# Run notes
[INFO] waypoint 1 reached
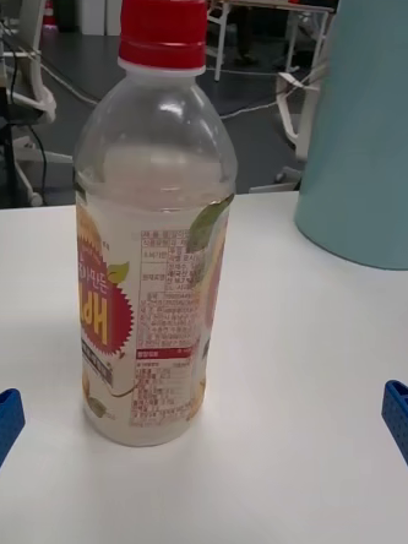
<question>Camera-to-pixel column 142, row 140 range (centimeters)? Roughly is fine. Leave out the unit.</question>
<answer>17</answer>
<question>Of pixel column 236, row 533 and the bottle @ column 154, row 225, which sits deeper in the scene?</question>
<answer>pixel column 236, row 533</answer>
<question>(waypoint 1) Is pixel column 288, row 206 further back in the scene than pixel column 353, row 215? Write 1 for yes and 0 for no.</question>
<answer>1</answer>
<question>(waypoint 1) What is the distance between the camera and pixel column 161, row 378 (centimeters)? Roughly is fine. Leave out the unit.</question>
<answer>23</answer>
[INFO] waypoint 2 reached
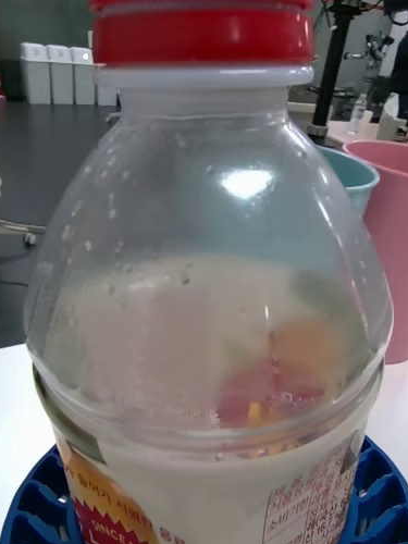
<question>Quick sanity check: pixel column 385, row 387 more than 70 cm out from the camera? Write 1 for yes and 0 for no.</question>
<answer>0</answer>
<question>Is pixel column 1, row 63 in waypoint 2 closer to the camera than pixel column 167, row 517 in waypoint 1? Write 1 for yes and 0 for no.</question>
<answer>0</answer>
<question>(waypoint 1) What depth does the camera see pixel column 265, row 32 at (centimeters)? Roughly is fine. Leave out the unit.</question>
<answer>602</answer>
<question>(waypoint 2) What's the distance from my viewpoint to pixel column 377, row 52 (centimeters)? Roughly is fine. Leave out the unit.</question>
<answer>620</answer>
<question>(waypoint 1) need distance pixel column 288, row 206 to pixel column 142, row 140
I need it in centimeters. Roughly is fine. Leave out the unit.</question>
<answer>37</answer>
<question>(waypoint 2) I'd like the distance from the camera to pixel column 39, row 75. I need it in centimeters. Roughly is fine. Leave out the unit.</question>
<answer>567</answer>
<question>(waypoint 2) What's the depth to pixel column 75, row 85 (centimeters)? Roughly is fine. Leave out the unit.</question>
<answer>590</answer>
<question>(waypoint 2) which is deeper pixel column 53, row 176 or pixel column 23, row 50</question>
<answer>pixel column 23, row 50</answer>
